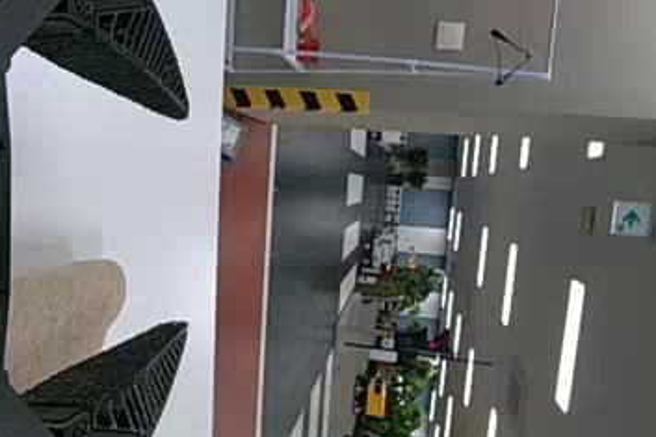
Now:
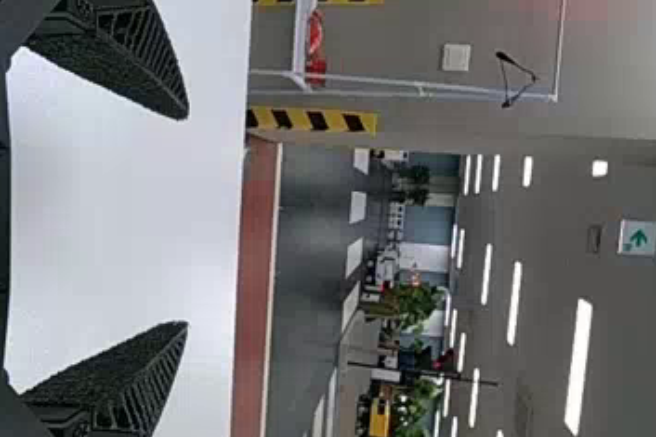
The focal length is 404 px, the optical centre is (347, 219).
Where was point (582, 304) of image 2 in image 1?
[575, 284]
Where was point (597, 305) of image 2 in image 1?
[590, 285]
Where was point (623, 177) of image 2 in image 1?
[618, 158]
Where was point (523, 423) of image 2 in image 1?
[515, 400]
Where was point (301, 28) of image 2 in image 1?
[293, 5]
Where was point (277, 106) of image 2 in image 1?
[270, 86]
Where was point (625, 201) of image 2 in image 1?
[620, 182]
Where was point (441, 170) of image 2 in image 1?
[439, 152]
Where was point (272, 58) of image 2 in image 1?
[263, 36]
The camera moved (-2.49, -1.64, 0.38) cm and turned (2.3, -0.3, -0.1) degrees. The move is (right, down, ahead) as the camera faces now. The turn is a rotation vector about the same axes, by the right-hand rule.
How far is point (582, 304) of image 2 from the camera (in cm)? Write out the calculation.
In image 1: (575, 284)
Lens distortion: small
Corrected for the turn = (575, 284) rotated by (-2.3, 0.3, 0.1) degrees = (579, 301)
Disparity in x = 579 − 582 = -3 px, too small to triangulate
Estimated depth ≈ 371.8 cm
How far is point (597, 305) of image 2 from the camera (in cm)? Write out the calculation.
In image 1: (590, 285)
Lens distortion: small
Corrected for the turn = (590, 285) rotated by (-2.3, 0.3, 0.1) degrees = (595, 302)
Disparity in y = 302 − 305 = -3 px, too small to triangulate
Estimated depth ≈ 350.4 cm
